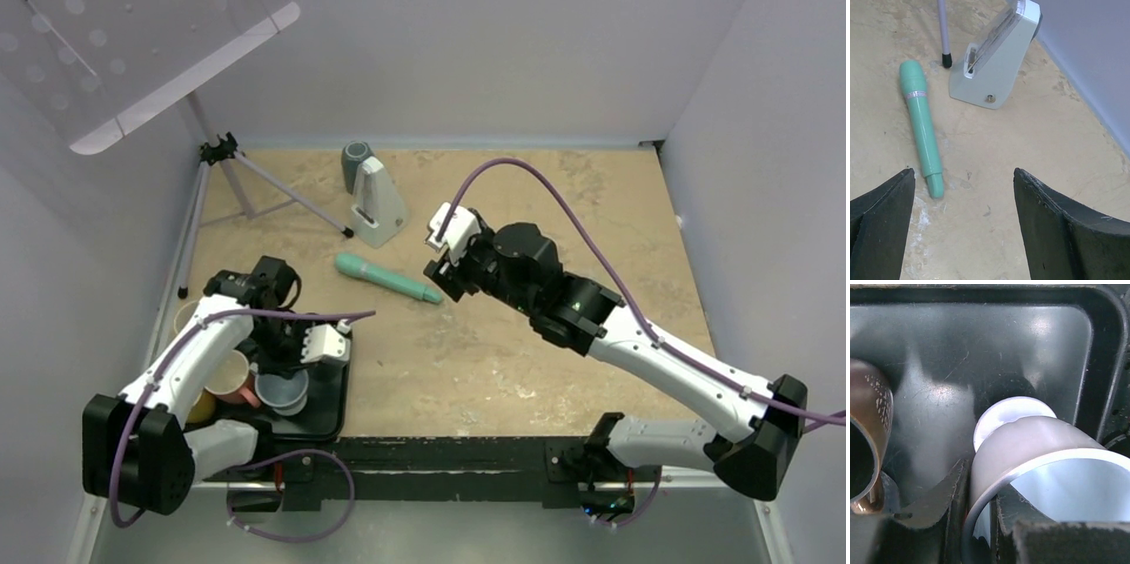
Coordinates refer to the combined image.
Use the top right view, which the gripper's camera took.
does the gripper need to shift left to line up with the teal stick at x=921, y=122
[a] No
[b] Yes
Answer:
b
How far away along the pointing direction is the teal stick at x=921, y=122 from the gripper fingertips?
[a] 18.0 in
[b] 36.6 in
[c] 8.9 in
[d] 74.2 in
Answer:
c
